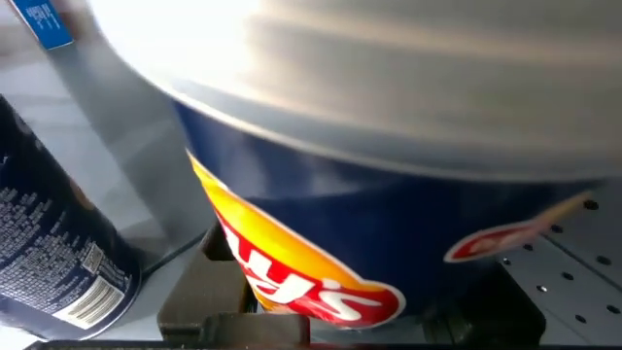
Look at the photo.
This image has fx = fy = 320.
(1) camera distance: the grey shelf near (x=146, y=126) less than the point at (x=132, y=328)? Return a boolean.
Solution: False
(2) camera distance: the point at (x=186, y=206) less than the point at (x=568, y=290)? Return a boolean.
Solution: False
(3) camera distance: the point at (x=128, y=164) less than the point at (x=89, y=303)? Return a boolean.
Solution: False
